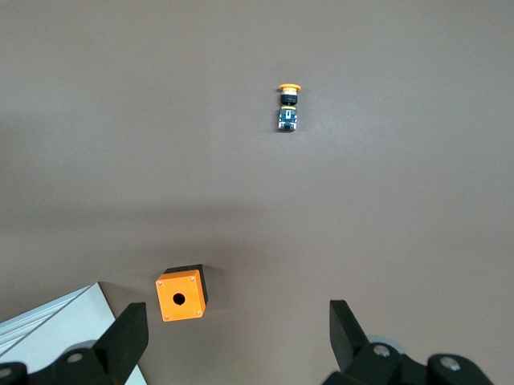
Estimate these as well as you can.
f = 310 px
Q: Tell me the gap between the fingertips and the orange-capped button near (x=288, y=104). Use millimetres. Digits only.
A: 436
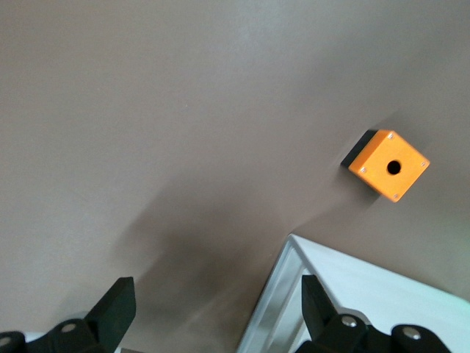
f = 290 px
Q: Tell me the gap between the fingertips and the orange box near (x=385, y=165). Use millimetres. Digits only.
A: 328
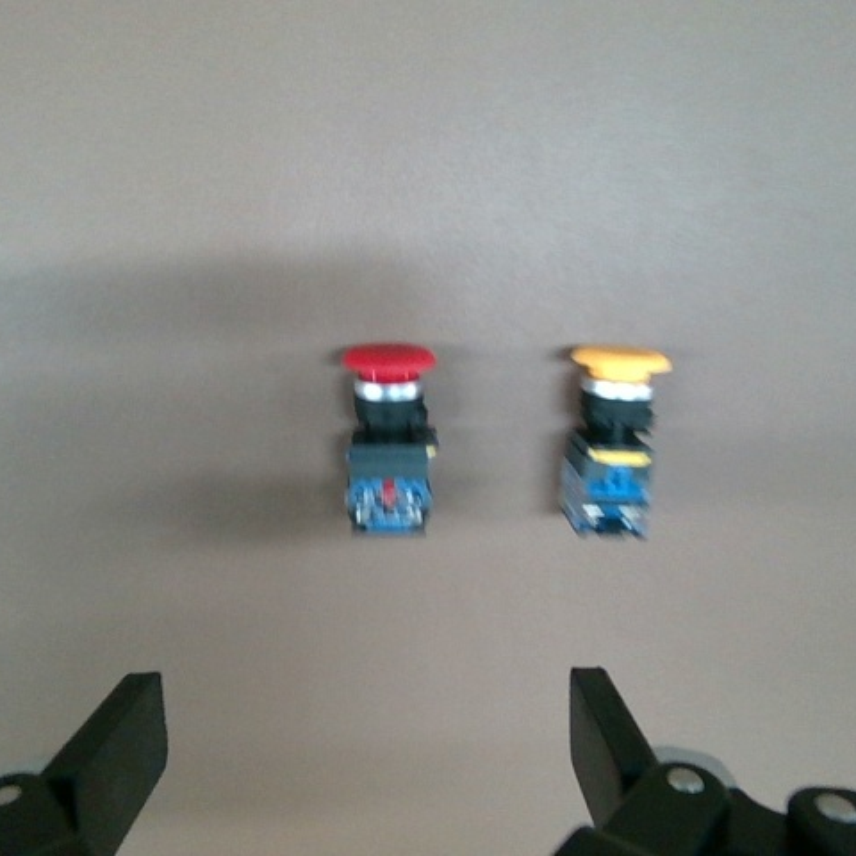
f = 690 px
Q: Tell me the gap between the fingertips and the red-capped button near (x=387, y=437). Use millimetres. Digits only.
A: 138
